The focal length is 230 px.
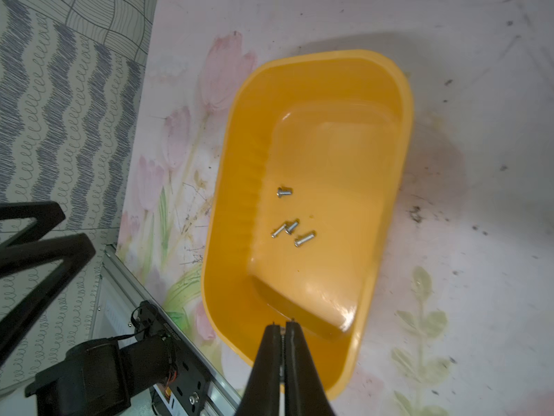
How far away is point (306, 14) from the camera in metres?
0.264

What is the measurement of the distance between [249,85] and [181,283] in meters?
0.304

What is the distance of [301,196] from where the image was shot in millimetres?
257

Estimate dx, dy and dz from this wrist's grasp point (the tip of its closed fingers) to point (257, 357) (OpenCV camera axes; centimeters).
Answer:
(-0.8, -0.4, -1.9)

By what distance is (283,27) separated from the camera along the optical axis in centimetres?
28.3

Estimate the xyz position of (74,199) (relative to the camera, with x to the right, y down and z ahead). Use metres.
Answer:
(-0.410, -0.016, 0.475)

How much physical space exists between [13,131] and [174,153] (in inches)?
10.01

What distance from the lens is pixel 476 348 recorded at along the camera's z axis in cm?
17.3

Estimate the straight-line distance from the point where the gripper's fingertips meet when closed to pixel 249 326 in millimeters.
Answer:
164

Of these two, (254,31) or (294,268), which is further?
(254,31)

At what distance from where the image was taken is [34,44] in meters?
0.375

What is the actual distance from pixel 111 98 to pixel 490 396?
0.668m

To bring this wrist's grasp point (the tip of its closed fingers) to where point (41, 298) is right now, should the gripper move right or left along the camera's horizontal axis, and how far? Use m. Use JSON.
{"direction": "left", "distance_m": 0.133}

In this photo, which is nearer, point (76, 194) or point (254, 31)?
point (254, 31)

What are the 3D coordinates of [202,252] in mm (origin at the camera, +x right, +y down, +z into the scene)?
(-115, 62, 359)

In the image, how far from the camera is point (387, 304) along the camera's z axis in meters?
0.208

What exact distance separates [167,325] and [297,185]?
32.1 cm

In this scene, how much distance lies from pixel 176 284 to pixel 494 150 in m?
0.430

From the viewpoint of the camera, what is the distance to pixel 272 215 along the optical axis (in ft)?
0.912

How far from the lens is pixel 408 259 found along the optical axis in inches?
7.82

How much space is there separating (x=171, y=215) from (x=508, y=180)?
428 mm

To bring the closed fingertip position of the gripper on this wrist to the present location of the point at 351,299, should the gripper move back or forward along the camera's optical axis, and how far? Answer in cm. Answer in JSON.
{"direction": "forward", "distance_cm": 12.5}

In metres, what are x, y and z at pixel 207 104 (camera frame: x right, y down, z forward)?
(-0.108, -0.151, 0.363)

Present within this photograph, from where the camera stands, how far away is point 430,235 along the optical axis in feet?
0.623

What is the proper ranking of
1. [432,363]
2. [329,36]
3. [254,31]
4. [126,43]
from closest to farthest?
[432,363], [329,36], [254,31], [126,43]

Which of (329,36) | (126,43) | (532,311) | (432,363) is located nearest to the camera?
(532,311)

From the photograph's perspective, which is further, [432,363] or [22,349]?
[22,349]
